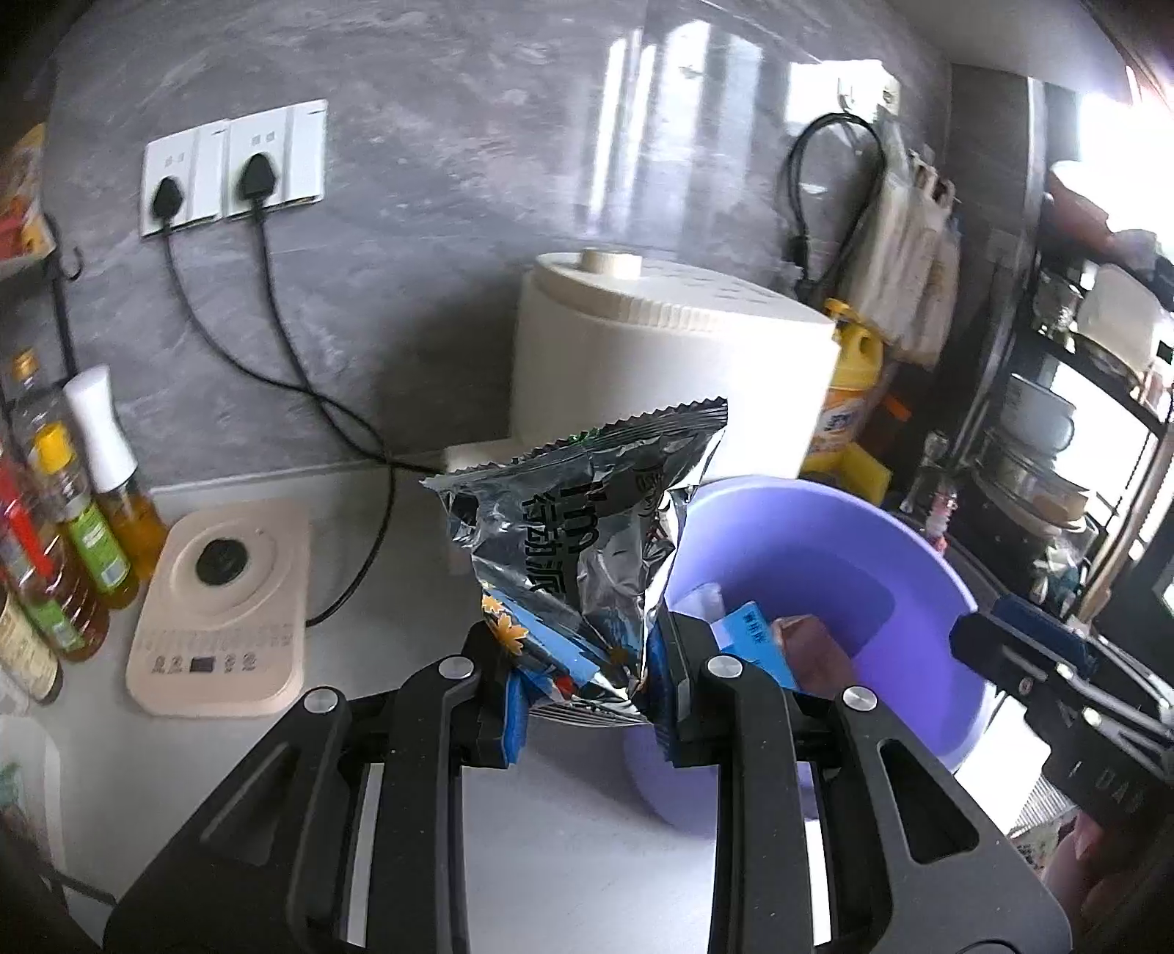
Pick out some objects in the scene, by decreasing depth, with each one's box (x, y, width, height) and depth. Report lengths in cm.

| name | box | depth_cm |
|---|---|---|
| yellow detergent bottle | [802, 299, 81, 174] | 50.3 |
| white plastic bag | [897, 218, 63, 151] | 49.2 |
| white plastic bag | [839, 118, 74, 206] | 45.6 |
| purple plastic bucket | [625, 477, 369, 357] | 26.9 |
| blue packet | [712, 601, 86, 89] | 22.2 |
| black power plug | [237, 153, 40, 54] | 22.0 |
| white kitchen appliance | [511, 250, 328, 229] | 21.2 |

